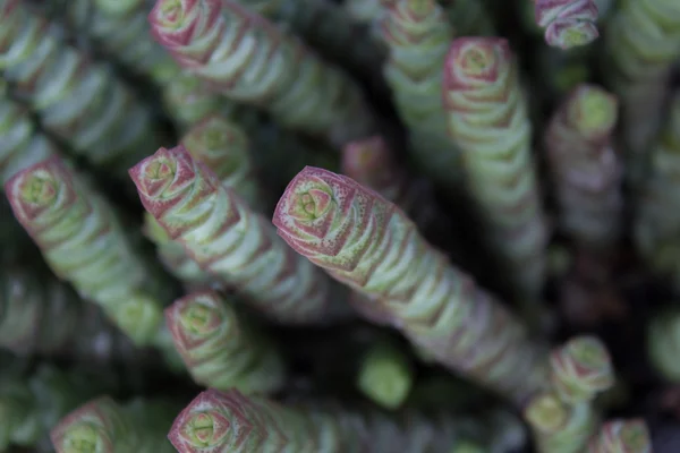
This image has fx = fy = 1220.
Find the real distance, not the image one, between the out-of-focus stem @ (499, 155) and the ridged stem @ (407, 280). 3 centimetres
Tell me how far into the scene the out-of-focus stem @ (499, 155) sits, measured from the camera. 22 centimetres
